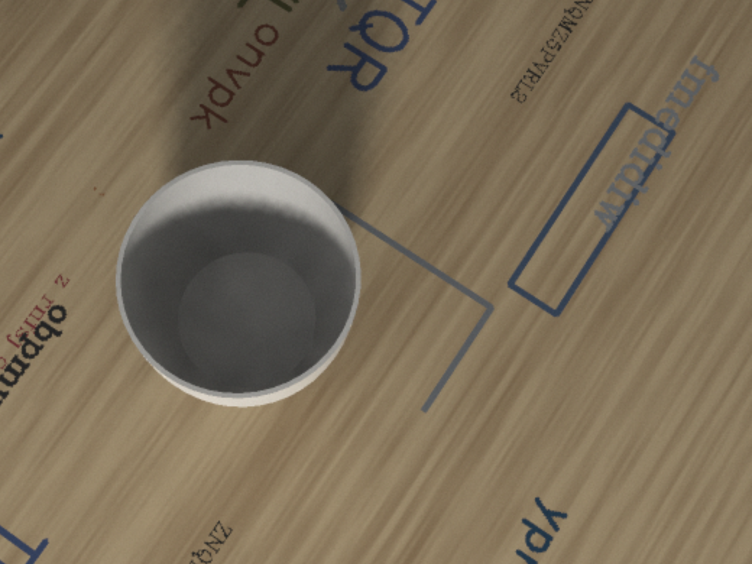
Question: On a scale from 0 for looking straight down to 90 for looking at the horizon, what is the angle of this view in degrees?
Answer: 14

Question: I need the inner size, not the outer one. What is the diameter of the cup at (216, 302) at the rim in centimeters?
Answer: 6.7

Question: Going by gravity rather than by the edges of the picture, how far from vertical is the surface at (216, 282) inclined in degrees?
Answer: 90

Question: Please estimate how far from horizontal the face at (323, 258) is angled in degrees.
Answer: 76

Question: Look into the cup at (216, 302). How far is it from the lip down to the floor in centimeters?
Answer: 5.9

